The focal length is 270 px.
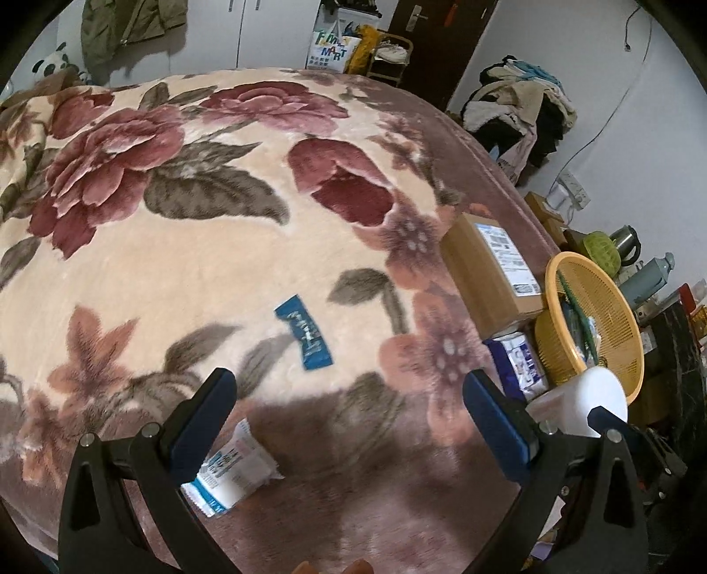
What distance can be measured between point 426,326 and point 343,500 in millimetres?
222

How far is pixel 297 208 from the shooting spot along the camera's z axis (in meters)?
0.370

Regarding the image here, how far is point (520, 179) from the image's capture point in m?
1.548

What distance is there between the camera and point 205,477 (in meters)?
0.173

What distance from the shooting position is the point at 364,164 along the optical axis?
1.528ft

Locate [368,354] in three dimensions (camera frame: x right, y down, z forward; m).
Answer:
(0.017, 0.066, 0.297)

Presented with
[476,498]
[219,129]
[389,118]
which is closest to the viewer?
[476,498]

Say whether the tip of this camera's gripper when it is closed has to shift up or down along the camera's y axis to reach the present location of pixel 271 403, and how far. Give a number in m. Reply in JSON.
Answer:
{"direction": "down", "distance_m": 0.074}

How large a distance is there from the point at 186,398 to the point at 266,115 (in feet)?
2.025

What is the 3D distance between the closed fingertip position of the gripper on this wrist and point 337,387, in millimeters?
156

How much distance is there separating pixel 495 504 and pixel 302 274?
0.370 m

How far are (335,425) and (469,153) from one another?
2.403 ft

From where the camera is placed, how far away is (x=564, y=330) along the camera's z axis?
0.867 feet

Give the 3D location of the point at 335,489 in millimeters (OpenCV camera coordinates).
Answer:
(-17, 189, 215)

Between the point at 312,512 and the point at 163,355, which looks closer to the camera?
the point at 312,512

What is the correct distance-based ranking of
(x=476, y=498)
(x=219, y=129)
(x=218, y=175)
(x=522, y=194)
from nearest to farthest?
(x=476, y=498), (x=218, y=175), (x=219, y=129), (x=522, y=194)

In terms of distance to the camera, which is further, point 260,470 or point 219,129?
point 219,129

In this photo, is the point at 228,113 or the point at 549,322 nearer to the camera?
the point at 549,322

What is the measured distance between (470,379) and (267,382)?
213 mm

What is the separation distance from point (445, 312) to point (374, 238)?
14.4 centimetres

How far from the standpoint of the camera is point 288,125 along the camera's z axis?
0.506 metres

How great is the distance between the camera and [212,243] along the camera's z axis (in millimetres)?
324

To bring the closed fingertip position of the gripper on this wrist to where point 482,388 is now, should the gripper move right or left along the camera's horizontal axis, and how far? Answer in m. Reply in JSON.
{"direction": "right", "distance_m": 0.051}

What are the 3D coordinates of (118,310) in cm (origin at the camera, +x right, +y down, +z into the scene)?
(-29.5, 2.0, 24.8)

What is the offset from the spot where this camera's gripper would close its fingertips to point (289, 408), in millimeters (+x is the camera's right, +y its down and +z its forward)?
(-63, 80, 121)

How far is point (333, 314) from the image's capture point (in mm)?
312

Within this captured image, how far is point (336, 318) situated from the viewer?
31.1 centimetres
